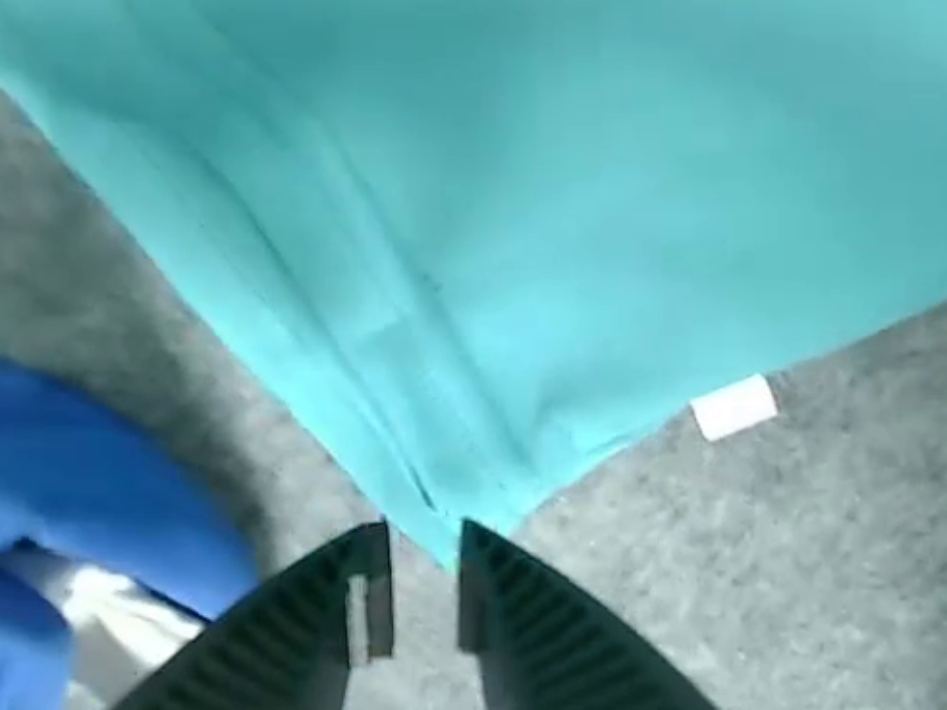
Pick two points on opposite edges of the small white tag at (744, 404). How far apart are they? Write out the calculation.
Real size ~ 1.6 cm
Edges: (699, 423), (772, 393)
Size in the image = sqrt((772 - 699)**2 + (423 - 393)**2) = 79 px
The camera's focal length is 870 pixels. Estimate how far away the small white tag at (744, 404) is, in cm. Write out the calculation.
Distance = focal length * real size / size in the image = 870 * 1.6 / 79 = 17.6 cm
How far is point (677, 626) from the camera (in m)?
0.198
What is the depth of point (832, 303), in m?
0.167
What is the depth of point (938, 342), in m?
0.174
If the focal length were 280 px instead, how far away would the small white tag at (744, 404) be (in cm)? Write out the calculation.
Distance = focal length * real size / size in the image = 280 * 1.6 / 79 = 5.7 cm
